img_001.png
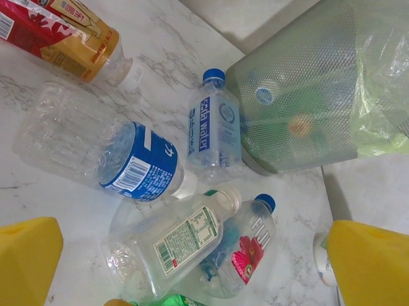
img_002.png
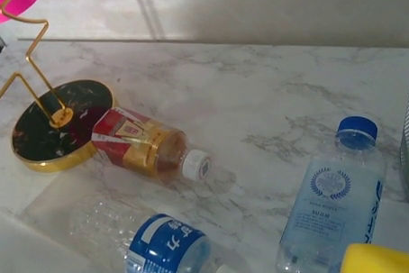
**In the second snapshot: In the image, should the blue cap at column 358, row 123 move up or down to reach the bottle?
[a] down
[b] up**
[a] down

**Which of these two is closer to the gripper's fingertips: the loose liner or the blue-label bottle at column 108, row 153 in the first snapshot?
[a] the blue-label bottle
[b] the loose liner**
[a] the blue-label bottle

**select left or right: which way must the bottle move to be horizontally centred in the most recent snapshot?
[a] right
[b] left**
[b] left

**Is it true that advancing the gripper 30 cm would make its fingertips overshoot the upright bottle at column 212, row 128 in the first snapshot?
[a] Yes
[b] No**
[a] Yes

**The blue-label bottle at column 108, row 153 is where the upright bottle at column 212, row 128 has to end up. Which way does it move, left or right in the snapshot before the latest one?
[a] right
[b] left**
[b] left

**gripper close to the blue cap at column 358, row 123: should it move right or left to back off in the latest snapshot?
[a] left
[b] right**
[a] left

